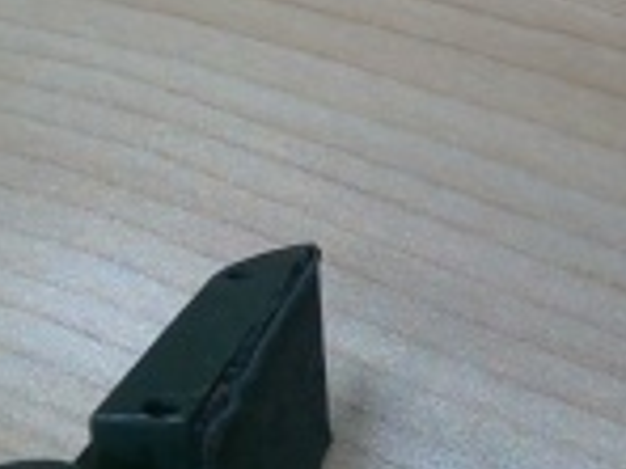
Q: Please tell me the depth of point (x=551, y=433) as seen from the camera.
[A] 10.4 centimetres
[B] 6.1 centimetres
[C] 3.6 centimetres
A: [A] 10.4 centimetres
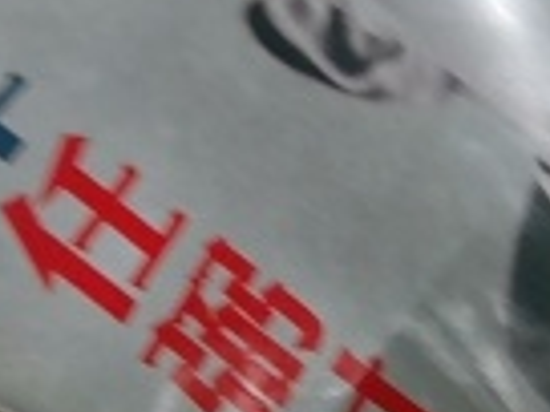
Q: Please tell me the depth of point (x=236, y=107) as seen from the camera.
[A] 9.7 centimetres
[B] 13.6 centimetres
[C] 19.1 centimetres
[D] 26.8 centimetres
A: [A] 9.7 centimetres
